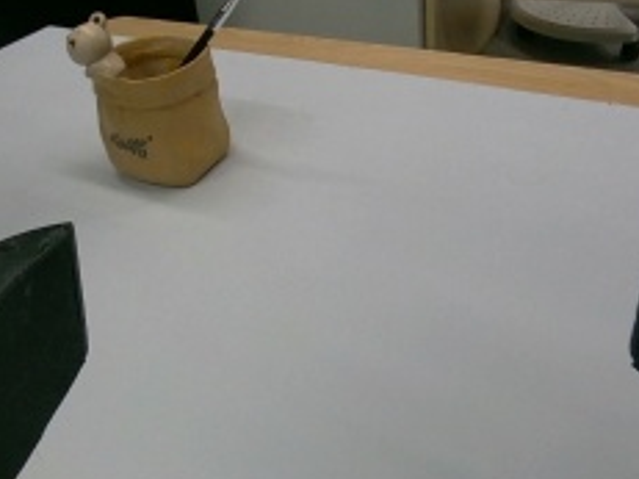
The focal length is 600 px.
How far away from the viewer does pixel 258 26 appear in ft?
5.68

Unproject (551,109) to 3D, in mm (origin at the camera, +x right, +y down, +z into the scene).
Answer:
(160, -90, 414)

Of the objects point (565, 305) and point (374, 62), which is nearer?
point (565, 305)

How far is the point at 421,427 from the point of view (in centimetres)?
23.7

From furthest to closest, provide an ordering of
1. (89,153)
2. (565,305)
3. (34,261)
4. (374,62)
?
1. (374,62)
2. (89,153)
3. (565,305)
4. (34,261)

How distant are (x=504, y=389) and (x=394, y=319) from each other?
5.8 centimetres

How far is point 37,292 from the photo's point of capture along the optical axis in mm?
75

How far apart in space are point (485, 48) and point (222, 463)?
1944 millimetres

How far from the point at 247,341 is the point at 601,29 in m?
1.80

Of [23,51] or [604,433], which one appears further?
[23,51]

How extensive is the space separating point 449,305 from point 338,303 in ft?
0.17

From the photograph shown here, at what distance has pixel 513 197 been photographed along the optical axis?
13.48 inches

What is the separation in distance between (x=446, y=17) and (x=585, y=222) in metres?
1.44

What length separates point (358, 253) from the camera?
0.32 metres

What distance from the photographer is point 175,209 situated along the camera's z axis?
36.9cm

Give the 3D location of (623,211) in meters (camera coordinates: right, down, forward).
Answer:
(0.162, -0.015, 0.324)

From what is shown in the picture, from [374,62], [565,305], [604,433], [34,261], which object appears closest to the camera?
[34,261]

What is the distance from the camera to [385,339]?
10.75 inches

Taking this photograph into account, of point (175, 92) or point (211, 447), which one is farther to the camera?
point (175, 92)

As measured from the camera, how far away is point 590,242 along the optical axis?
0.31m

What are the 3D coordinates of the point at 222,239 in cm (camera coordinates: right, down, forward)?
(-5.5, 0.0, 34.2)

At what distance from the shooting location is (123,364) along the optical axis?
277 mm

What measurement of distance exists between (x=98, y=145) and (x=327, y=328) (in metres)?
0.26
